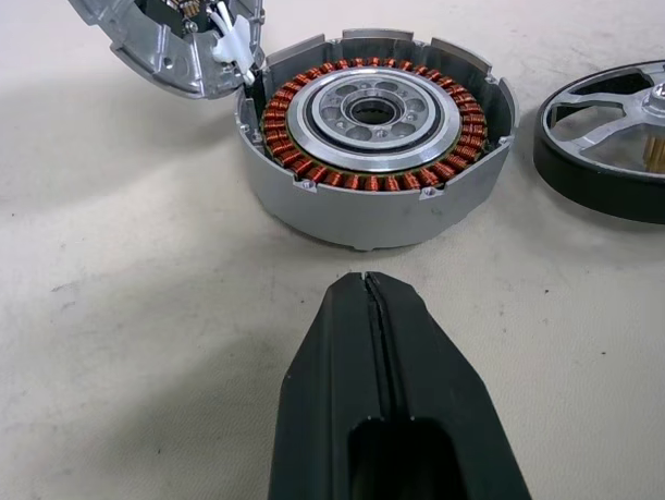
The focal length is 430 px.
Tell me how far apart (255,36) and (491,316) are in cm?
12.7

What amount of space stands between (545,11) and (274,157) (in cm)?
19.8

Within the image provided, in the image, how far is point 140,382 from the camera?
112 mm

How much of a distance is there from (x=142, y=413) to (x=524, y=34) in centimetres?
24.2

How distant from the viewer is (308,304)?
4.94 inches

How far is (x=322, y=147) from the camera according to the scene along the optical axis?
0.134 m

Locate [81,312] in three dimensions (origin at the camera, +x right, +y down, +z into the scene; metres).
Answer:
(-0.075, 0.019, 0.126)

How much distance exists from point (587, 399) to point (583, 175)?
68 millimetres

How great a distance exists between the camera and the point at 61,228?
0.481 ft

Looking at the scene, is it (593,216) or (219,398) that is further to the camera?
(593,216)

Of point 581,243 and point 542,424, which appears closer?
point 542,424

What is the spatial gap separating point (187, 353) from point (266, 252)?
40 millimetres

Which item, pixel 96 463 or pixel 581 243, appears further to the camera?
pixel 581 243

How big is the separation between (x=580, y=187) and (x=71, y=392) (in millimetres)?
161

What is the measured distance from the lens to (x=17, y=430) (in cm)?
10.5

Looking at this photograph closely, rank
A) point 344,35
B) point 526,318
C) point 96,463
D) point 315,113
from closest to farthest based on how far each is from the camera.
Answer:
point 96,463 < point 526,318 < point 315,113 < point 344,35

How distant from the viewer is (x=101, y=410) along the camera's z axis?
0.354 feet

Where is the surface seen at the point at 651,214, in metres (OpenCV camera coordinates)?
(0.094, -0.011, 0.126)

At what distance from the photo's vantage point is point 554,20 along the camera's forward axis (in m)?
0.230

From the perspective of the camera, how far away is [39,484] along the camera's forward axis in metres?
0.098

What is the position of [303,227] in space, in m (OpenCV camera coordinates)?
(-0.009, -0.007, 0.136)

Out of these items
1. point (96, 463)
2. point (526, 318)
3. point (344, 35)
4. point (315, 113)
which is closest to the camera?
point (96, 463)

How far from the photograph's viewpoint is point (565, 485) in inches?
3.74
